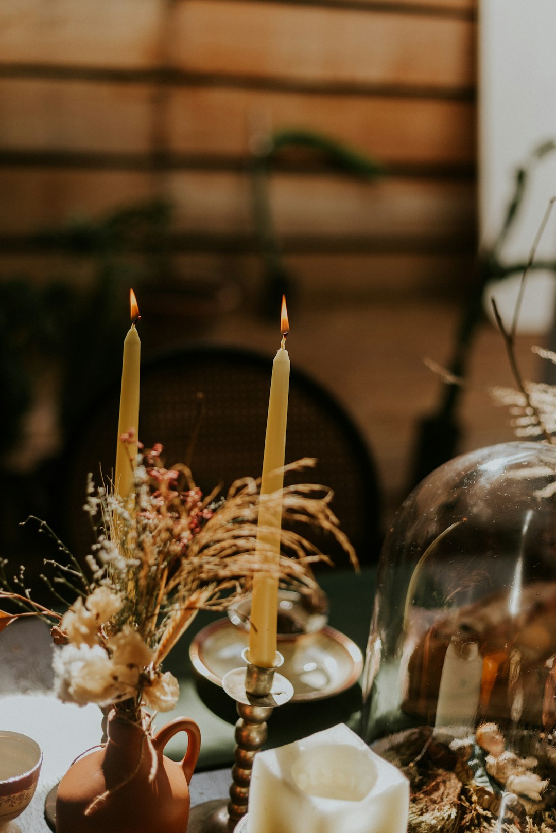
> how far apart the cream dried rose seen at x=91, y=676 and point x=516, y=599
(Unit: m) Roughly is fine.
0.43 m
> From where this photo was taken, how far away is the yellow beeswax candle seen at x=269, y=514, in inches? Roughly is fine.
Approximately 34 in.
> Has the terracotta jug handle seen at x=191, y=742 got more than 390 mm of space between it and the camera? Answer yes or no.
Yes
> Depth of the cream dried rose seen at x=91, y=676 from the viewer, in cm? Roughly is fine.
I'd say 79 cm.
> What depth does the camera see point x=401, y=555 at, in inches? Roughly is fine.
Estimated at 44 in.
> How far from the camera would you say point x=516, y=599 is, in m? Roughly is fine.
It's about 1.08 m away.
